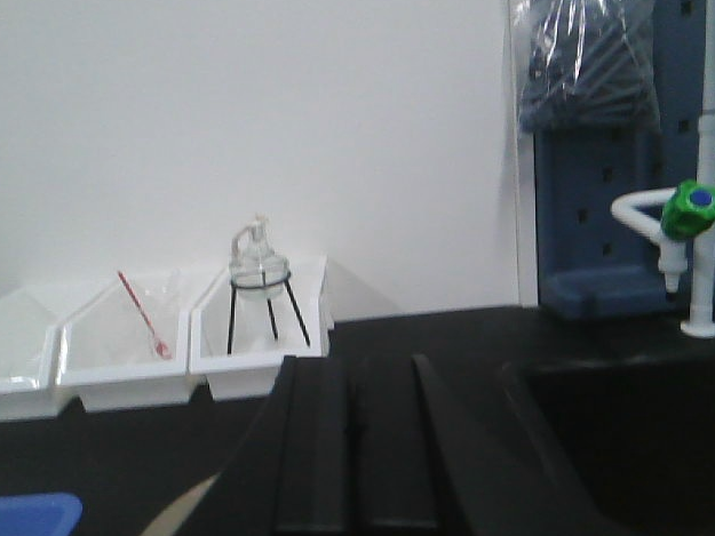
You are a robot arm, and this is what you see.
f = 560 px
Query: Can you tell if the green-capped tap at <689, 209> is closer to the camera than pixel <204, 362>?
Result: Yep.
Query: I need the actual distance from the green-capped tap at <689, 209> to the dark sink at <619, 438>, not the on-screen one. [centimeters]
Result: 34.7
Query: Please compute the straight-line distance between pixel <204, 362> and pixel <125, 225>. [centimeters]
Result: 30.0
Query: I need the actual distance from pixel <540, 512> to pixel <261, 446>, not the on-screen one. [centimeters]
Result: 3.9
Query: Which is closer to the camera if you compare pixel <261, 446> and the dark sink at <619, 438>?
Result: pixel <261, 446>
